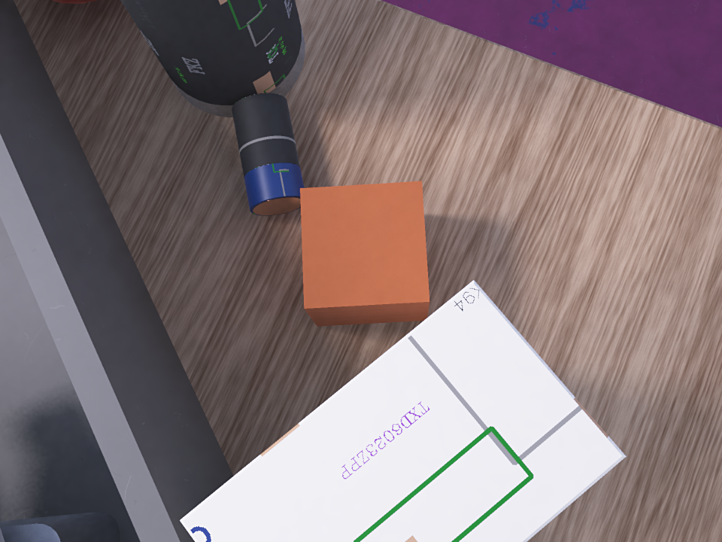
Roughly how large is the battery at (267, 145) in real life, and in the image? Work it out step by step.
Real span ≈ 5.4 cm
Edges: (258, 94), (279, 213)
Apparent span = sqrt((279 - 258)^2 + (213 - 94)^2) = 121 px
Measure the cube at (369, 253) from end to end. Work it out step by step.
Real span ≈ 4.9 cm
Edges: (302, 258), (425, 250)
Apparent span = sqrt((425 - 302)^2 + (258 - 250)^2) = 123 px
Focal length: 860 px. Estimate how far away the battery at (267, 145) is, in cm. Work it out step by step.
Depth = focal length * real span / apparent span = 860 * 5.4 / 121 = 38.4 cm
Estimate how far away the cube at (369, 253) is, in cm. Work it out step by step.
Depth = focal length * real span / apparent span = 860 * 4.9 / 123 = 34.3 cm
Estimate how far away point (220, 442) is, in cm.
38.3
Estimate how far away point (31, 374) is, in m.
0.391
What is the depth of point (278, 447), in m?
0.220
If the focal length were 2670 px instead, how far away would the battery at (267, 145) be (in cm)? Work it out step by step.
Depth = focal length * real span / apparent span = 2670 * 5.4 / 121 = 119.2 cm
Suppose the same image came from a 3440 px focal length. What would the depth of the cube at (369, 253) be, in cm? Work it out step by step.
Depth = focal length * real span / apparent span = 3440 * 4.9 / 123 = 137.0 cm
